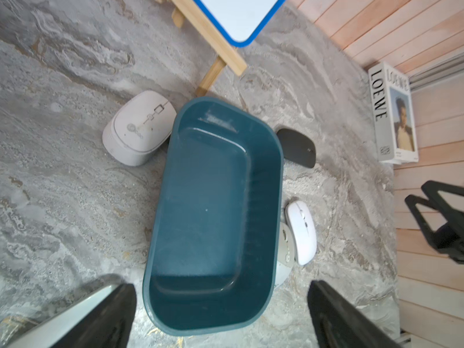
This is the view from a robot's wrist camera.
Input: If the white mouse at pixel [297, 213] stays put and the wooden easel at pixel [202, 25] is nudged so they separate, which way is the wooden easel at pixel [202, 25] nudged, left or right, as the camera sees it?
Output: Left
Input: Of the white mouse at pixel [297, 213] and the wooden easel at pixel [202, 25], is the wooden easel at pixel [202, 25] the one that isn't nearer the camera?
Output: No
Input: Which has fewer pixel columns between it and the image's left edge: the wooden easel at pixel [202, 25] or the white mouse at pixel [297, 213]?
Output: The wooden easel
